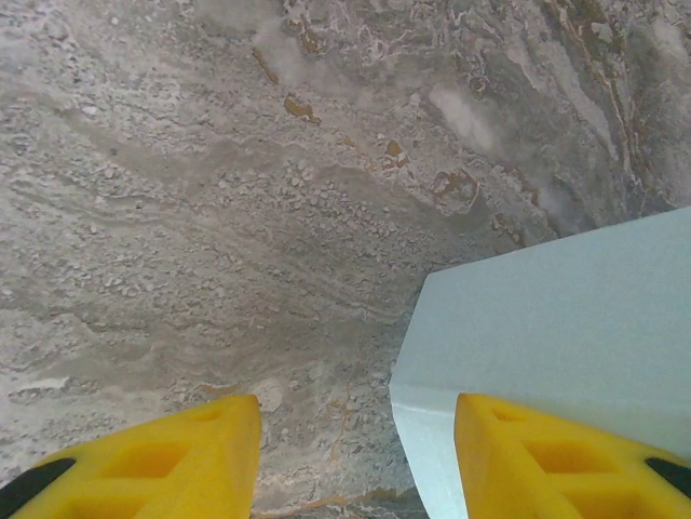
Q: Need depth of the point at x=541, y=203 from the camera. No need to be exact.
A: Approximately 177 millimeters.
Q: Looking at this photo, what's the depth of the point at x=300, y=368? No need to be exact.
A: Approximately 127 millimeters.
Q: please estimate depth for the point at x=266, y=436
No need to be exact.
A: Approximately 123 millimeters.
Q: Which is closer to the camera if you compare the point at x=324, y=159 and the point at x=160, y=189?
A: The point at x=160, y=189.
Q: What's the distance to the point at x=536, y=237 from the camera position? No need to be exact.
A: Approximately 177 millimeters.
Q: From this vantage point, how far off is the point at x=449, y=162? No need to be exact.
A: Approximately 150 millimeters.
